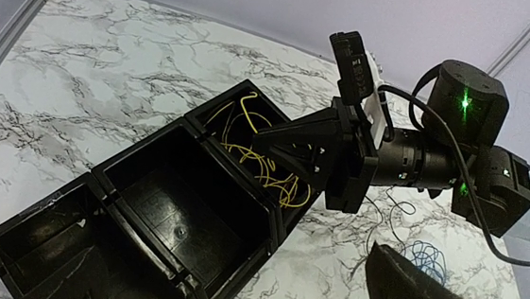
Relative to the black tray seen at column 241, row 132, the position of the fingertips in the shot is lower.
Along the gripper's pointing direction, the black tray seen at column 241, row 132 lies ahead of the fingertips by 33.6 centimetres.
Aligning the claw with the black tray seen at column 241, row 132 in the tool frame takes 0.9 centimetres right and 14.1 centimetres down.
